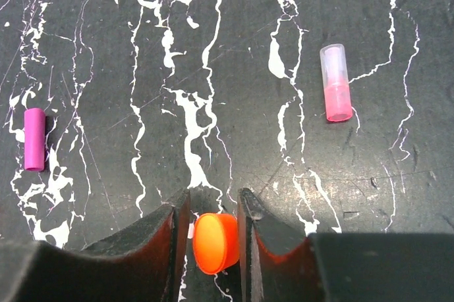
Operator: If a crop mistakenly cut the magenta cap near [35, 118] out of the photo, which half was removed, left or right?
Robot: Left
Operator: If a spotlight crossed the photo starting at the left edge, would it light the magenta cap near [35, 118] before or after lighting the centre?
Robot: Before
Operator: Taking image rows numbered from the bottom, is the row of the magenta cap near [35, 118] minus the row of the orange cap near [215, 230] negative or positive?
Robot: Positive
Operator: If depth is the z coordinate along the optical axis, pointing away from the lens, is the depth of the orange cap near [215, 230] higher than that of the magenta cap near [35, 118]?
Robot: No
